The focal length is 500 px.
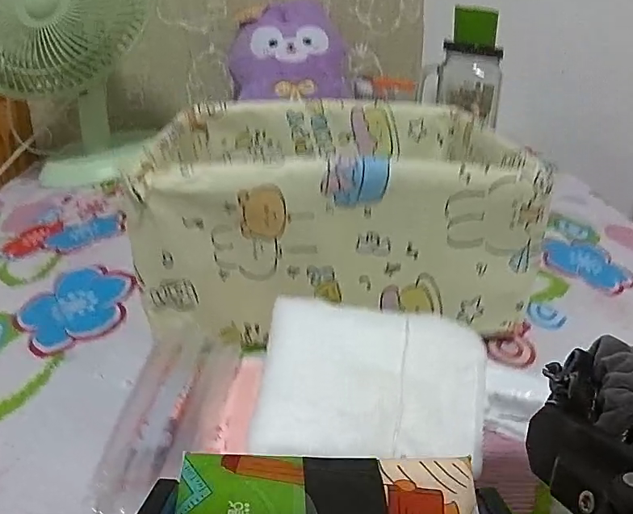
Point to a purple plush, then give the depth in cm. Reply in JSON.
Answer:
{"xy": [289, 51], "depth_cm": 54.7}

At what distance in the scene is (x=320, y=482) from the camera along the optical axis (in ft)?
0.327

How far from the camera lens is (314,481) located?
0.100m

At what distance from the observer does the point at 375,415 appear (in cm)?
17.1

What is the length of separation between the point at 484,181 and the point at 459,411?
10.0 centimetres

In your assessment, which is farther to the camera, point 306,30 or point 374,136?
point 306,30

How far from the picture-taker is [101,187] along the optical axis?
494 mm

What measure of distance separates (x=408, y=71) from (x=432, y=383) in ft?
1.915

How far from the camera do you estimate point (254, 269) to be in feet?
0.733

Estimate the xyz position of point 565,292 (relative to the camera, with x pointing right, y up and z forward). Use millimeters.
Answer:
(168, -18, 307)

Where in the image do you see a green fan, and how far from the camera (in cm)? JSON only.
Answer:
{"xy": [51, 6], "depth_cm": 37.3}

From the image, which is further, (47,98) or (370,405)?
(47,98)

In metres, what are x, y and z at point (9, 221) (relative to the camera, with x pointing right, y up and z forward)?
(-0.306, 0.050, 0.432)

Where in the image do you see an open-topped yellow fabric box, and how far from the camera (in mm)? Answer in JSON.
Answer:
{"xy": [343, 232], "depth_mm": 218}

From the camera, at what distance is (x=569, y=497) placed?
8.8cm

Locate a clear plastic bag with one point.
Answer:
(164, 410)

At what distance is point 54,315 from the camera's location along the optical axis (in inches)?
11.19

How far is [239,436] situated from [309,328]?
0.052 meters

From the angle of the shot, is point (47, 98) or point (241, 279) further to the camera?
point (47, 98)

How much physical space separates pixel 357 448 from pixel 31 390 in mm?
174

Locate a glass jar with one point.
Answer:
(472, 71)

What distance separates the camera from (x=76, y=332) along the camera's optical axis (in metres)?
0.267

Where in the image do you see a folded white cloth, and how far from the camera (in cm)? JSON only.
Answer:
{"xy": [367, 378], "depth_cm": 17.9}
